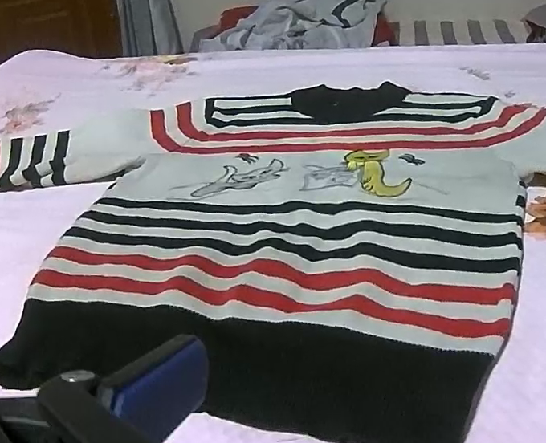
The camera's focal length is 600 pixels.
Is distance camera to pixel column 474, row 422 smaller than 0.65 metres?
Yes
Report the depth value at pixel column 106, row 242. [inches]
22.6 inches
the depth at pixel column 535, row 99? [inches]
28.9 inches
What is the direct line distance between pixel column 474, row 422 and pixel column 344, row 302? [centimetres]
14.4 centimetres
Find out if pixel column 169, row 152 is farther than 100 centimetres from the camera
No
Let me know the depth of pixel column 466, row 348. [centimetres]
38.4 centimetres
